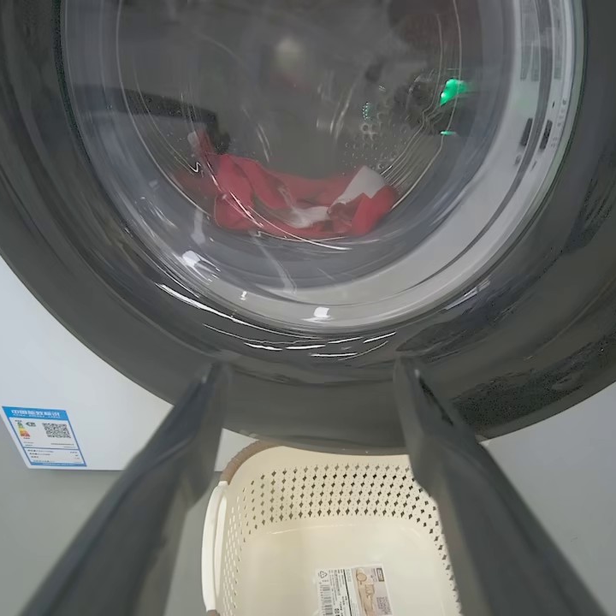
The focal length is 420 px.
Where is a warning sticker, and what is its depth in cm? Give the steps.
Location: (352, 591)
Edge pixels: (318, 596), (386, 589)
Span in the image = √((386 − 318)² + (596 − 589)²) = 68 px
Physical span ≈ 7.1 cm
Distance = focal length × physical span / span in the image = 420 × 7.1 / 68 = 43.9 cm
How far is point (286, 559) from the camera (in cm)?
44.6
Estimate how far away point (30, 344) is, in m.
0.361
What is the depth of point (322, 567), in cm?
44.4
